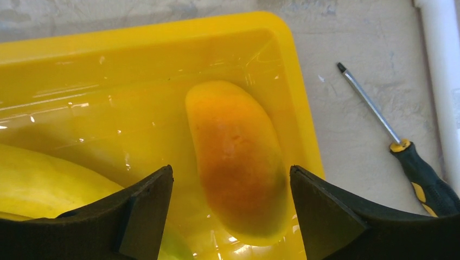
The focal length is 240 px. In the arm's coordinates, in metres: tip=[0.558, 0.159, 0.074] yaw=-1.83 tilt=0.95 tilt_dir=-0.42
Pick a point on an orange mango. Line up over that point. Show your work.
Orange mango: pixel (242, 170)
Going straight down, the gripper lands at: (231, 174)
Offset right in the image ~ 0.004 m
Offset up in the image ~ 0.003 m
Image right, in the arm's axes = (cos(yaw), sin(yaw)) = (cos(-1.83), sin(-1.83)) = (-0.256, -0.967)
Image up, in the arm's axes = (-sin(yaw), cos(yaw)) = (0.967, -0.256)
Move = offset right * image right + offset up * image up = 0.004 * (-0.256, -0.967) + 0.003 * (0.967, -0.256) = (0.002, -0.005) m
Goal = tip + move = (0.558, 0.159) + (0.002, -0.005) = (0.560, 0.154) m
Distance to move = sqrt(0.002**2 + (-0.005)**2) = 0.005 m
Lined up already (within 0.02 m)? 0.005 < 0.02, so yes
